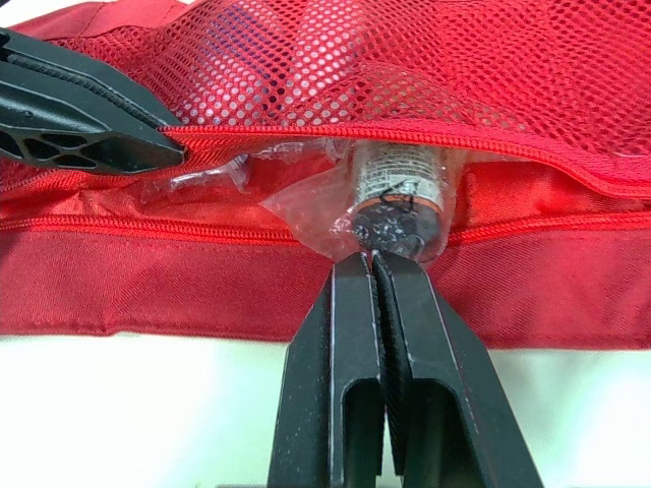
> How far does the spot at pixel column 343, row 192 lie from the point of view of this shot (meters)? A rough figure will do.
0.11 meters
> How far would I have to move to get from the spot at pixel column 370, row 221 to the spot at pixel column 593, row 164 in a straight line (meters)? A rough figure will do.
0.06 meters
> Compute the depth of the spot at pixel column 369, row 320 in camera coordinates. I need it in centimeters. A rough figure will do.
7 centimeters
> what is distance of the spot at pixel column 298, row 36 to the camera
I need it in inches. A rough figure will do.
6 inches
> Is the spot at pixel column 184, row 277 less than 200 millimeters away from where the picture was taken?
Yes
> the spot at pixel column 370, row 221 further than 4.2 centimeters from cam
Yes
